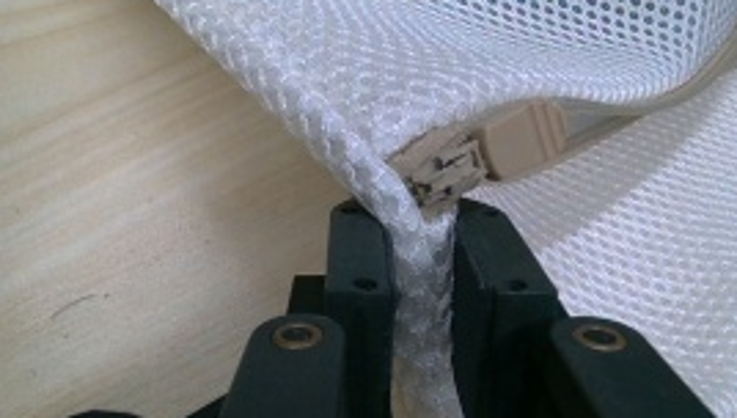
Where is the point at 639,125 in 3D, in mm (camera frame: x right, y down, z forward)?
(77, -24, 170)

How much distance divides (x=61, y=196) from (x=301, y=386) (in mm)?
99

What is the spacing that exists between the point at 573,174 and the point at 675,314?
0.043 meters

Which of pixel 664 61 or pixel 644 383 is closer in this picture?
pixel 644 383

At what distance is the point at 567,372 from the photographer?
0.219 ft

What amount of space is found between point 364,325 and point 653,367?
0.116ft

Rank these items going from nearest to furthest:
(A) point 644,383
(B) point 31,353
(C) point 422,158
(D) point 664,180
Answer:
(A) point 644,383
(C) point 422,158
(B) point 31,353
(D) point 664,180

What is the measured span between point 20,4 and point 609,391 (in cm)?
16.9

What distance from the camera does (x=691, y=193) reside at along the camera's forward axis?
166mm

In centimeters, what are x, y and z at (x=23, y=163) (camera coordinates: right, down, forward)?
(-8.0, -1.0, 14.0)

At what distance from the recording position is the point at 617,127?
0.167 meters

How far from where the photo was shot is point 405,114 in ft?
0.339

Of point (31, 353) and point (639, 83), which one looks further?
point (639, 83)

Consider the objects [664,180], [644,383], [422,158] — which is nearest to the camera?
[644,383]

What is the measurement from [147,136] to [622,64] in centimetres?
13.2

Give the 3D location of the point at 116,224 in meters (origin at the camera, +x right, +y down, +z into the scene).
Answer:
(-0.058, 0.004, 0.137)

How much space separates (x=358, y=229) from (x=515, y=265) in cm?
2.5

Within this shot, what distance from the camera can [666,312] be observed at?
5.57 inches

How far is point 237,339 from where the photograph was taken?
0.429ft

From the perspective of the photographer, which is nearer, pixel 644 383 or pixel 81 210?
pixel 644 383

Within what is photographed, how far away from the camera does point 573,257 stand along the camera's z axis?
0.146 meters

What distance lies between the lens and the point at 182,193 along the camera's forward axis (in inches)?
5.67

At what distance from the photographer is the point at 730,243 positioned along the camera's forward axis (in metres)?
0.160
